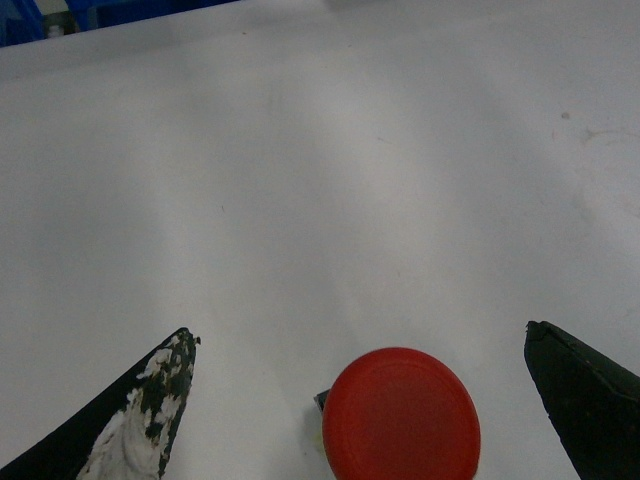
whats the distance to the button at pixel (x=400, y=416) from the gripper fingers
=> about 0.7 in
